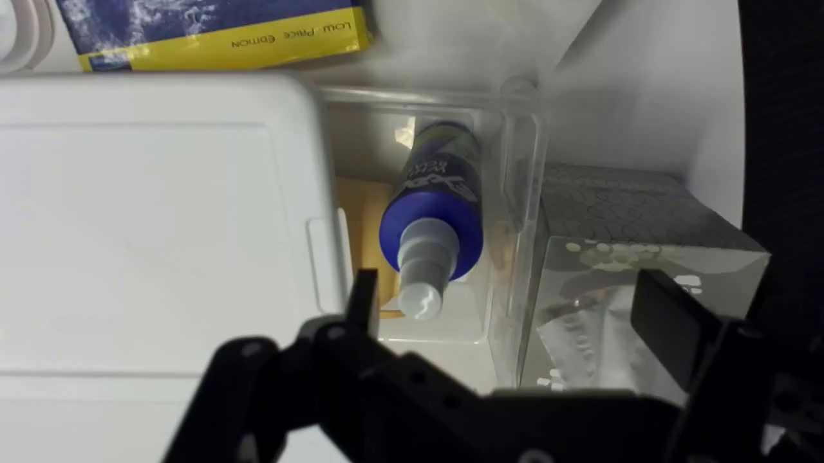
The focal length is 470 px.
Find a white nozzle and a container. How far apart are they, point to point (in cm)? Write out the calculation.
White nozzle: at (427, 253), depth ≈ 19.8 cm
Container: at (467, 339), depth ≈ 42.2 cm
Difference in the image plane ≈ 9.6 cm
Depth difference = 42.2 - 19.8 = 22.4 cm
Straight-line distance = sqrt(difference in the image plane^2 + depth difference^2) = sqrt(9.6^2 + 22.4^2) = 24.4 cm
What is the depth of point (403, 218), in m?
0.222
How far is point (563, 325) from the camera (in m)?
0.249
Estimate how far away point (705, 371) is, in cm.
9.3
